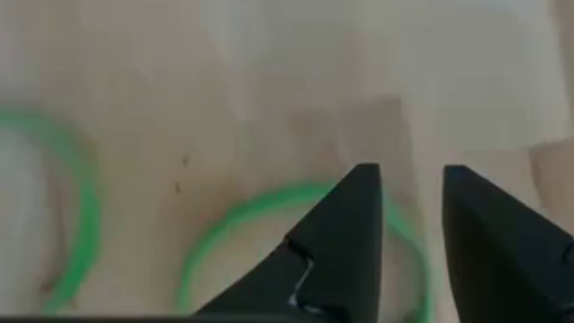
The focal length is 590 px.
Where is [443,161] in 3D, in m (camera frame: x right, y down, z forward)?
(0.040, 0.000, 0.149)

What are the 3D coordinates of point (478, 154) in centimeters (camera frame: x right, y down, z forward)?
(4.9, -0.2, 14.9)

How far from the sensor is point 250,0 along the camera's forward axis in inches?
5.75

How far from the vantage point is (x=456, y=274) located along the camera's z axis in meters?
0.098

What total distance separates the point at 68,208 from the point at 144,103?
31mm

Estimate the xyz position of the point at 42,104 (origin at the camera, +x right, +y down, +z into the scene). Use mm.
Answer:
(-58, -14, 151)

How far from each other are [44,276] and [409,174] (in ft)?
0.303

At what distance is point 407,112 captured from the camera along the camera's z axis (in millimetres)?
148

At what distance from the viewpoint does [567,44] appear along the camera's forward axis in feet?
0.473

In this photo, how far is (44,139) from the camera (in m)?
0.152

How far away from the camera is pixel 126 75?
0.490 feet

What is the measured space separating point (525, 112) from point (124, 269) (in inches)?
4.25

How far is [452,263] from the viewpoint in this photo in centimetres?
10.0

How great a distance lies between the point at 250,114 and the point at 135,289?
51mm

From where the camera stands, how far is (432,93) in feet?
0.483

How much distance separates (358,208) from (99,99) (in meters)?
0.088

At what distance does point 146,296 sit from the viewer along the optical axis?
156 millimetres
